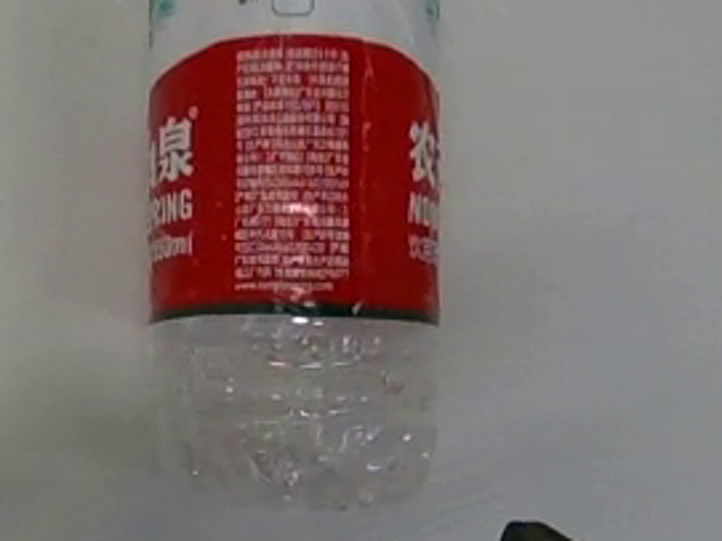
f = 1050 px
the point at 6,358 camera depth:
0.238 m
farther from viewpoint the point at 614,505 vs the point at 126,475:
the point at 614,505
which farther the point at 454,449 vs the point at 155,169:
the point at 454,449
the point at 502,499 camera range:
0.278 m
the point at 480,230 distance from lens:
0.287 m
